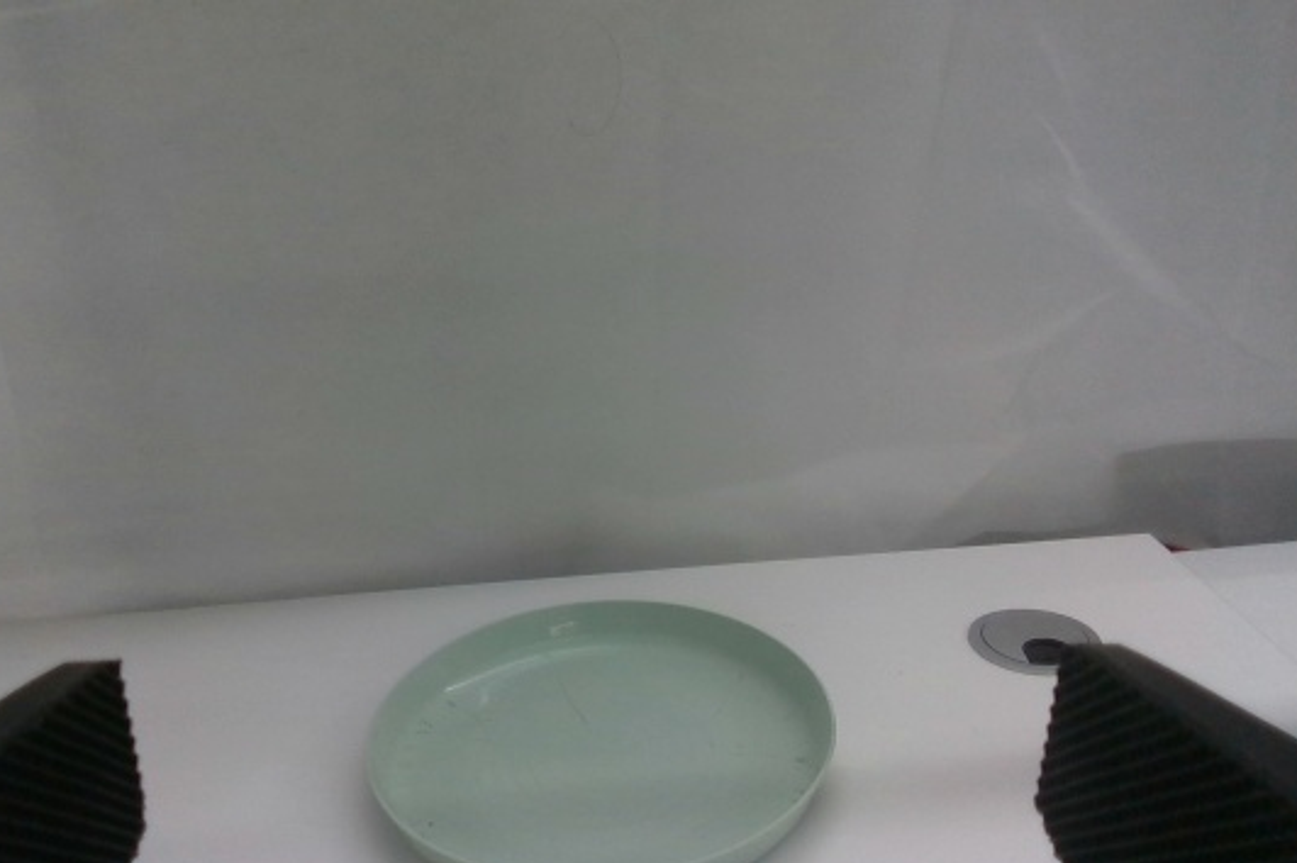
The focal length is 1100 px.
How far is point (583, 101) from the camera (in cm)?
54.2
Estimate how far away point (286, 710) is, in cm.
50.1
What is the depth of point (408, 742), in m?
0.46
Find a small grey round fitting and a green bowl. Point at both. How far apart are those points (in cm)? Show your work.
Small grey round fitting: at (1030, 639), depth: about 50.8 cm
Green bowl: at (603, 730), depth: about 45.9 cm
Difference in the image plane: about 20.1 cm
Depth difference = 50.8 - 45.9 = 4.9 cm
Straight-line distance = sqrt(difference in the image plane^2 + depth difference^2) = sqrt(20.1^2 + 4.9^2) = 20.7 cm
